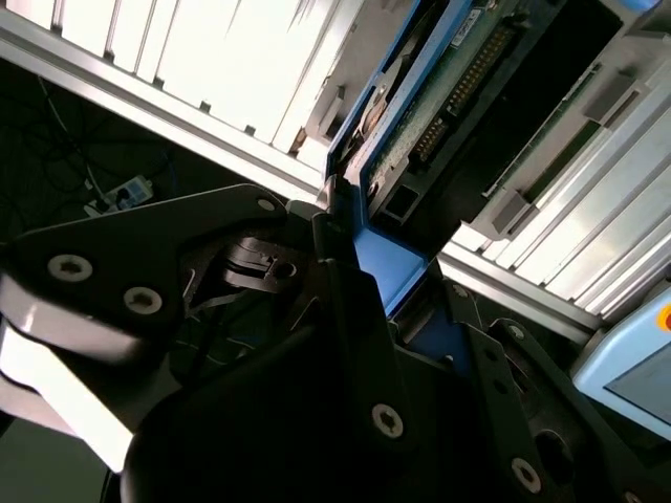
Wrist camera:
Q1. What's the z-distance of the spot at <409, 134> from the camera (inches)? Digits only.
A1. 5.2

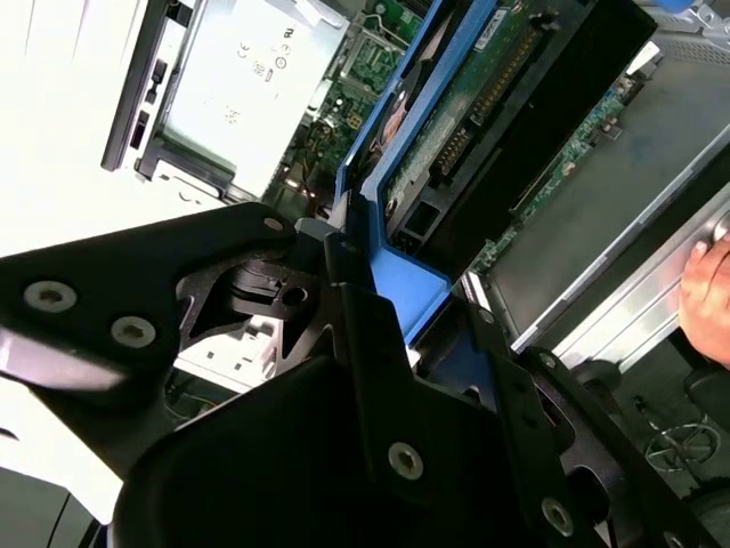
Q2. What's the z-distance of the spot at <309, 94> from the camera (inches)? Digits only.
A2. 11.0

